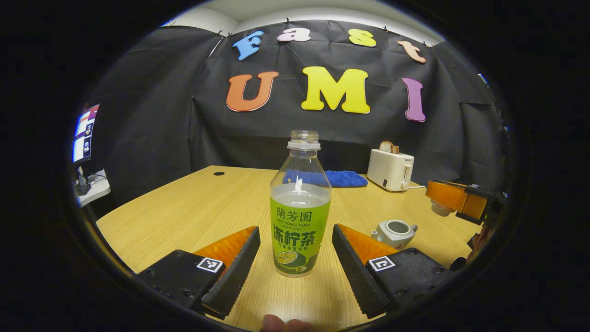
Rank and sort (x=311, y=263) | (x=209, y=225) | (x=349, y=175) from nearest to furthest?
(x=311, y=263)
(x=209, y=225)
(x=349, y=175)

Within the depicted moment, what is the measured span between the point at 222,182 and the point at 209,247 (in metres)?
0.441

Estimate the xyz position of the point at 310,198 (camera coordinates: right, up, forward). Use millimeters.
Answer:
(12, -26, 112)

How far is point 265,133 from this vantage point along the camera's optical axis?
2.147ft

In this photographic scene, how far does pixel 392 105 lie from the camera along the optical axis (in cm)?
55.2

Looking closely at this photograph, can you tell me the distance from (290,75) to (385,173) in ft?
2.167

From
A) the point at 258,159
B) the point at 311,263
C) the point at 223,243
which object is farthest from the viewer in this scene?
the point at 258,159

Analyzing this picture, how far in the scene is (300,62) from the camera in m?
0.564

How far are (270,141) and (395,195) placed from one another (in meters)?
0.579

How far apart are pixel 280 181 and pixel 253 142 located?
23.95 inches

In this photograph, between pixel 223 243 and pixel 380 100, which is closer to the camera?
pixel 223 243

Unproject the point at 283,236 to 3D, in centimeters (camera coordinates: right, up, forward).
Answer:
(-1.0, -7.0, 12.1)

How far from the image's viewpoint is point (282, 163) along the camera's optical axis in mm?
689

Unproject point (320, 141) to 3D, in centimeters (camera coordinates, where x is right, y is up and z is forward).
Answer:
(10.8, 13.4, 61.5)

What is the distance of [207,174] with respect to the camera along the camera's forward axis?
570 mm

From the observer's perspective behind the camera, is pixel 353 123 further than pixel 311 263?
Yes

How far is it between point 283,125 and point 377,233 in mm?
597

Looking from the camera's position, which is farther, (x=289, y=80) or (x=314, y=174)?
(x=289, y=80)

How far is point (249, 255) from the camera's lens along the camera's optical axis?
10.1cm

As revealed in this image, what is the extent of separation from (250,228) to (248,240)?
25 mm

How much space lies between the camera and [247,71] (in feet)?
2.029

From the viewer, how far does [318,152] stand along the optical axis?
63.0 centimetres

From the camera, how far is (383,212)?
1.013 feet
